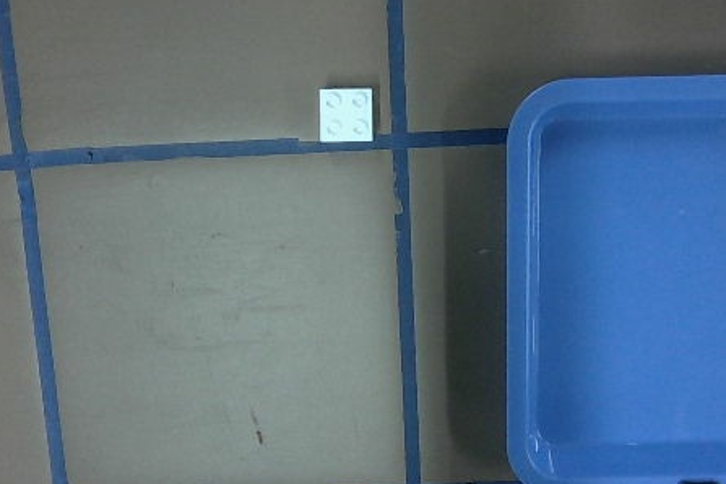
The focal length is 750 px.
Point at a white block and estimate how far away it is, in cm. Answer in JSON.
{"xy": [343, 106], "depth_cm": 46.1}
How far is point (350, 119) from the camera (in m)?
0.46
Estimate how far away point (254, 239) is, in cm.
48.6
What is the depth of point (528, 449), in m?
0.48
